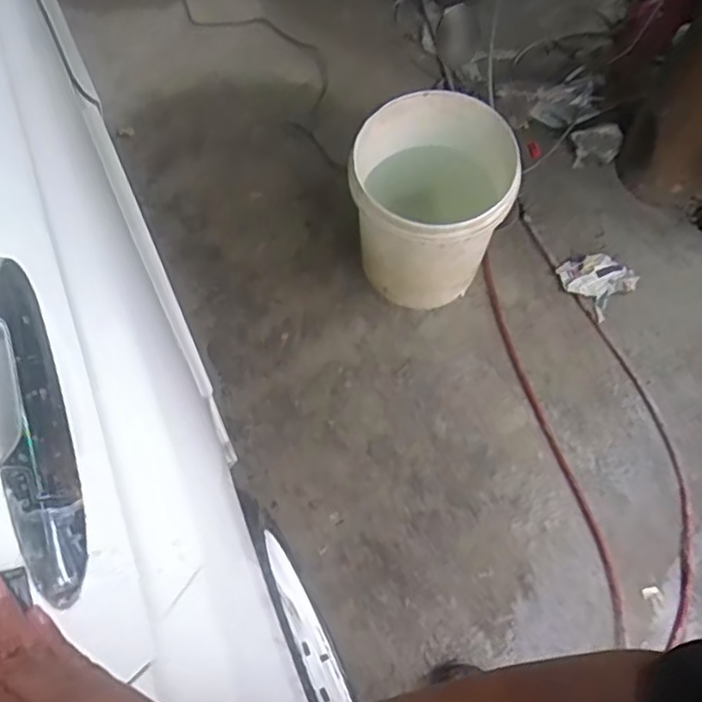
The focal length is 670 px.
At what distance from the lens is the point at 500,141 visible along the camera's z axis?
4.233ft

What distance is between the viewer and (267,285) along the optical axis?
5.052ft

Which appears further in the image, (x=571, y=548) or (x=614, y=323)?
(x=614, y=323)

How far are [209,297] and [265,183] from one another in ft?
1.119

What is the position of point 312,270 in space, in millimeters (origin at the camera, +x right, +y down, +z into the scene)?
(-90, -190, 1575)

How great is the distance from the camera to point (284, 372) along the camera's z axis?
1.503 m

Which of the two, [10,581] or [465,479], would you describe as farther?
[465,479]

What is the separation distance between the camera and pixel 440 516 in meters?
1.363

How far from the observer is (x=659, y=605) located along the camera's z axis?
1.329 metres

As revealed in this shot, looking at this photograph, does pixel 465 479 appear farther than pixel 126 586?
Yes

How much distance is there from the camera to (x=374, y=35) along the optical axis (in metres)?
1.807

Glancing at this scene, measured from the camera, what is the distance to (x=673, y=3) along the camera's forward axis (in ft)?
4.309

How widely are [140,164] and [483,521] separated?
1188 mm

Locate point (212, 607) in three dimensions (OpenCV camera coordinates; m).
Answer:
(-0.106, 0.198, 0.514)

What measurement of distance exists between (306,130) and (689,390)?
111.7cm

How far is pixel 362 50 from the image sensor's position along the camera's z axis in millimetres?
1824

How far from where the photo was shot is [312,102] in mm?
1755

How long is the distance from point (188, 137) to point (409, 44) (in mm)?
663

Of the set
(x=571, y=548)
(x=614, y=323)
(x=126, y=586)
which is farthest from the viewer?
(x=614, y=323)

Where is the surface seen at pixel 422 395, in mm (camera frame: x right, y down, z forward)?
(158, 97, 1462)

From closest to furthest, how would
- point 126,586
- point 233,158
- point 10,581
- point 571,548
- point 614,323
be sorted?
point 10,581 → point 126,586 → point 571,548 → point 614,323 → point 233,158

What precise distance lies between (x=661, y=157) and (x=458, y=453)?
2.636 feet

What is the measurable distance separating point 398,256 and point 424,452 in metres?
0.421
